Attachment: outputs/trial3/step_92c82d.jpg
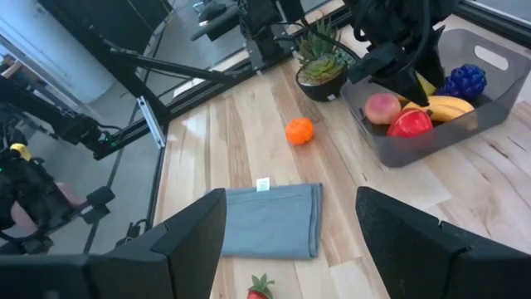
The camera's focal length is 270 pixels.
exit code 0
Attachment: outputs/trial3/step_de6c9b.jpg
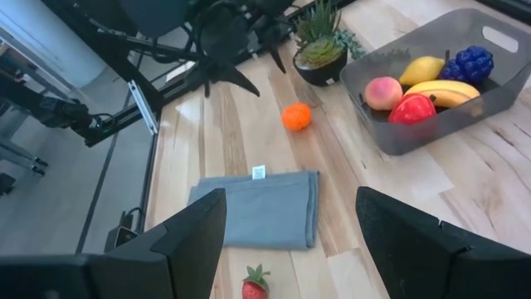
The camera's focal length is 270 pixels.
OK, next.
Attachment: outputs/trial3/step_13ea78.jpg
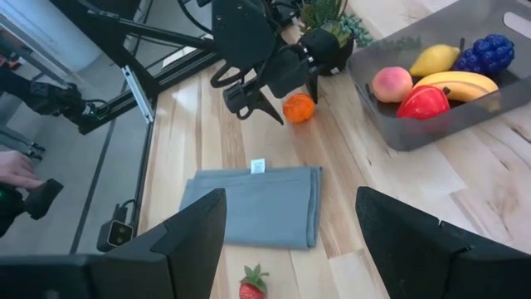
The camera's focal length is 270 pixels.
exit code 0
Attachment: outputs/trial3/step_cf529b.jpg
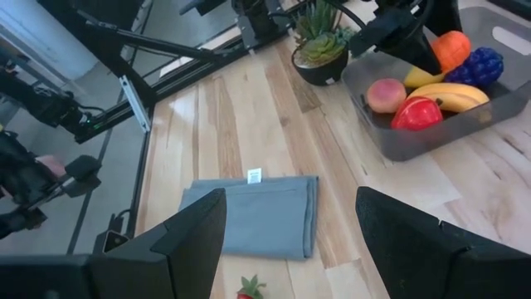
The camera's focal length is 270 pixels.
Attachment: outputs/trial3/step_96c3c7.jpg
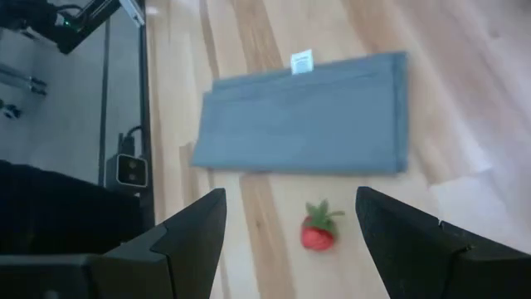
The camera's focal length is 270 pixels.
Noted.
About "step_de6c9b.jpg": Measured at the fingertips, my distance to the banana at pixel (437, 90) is 35.4 cm.
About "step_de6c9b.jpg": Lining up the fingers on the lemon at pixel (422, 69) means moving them 21.6 cm to the right and 3.0 cm up.
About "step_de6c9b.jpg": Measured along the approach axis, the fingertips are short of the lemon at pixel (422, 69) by 31.3 cm.
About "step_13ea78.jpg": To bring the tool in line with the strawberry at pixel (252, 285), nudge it left.
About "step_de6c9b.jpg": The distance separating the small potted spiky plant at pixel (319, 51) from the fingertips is 41.5 cm.
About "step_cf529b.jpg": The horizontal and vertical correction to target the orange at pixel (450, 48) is 19.9 cm to the right and 5.8 cm up.
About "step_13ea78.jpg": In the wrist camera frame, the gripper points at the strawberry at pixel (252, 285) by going down.
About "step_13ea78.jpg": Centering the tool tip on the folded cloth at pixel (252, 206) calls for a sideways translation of 3.2 cm to the left.
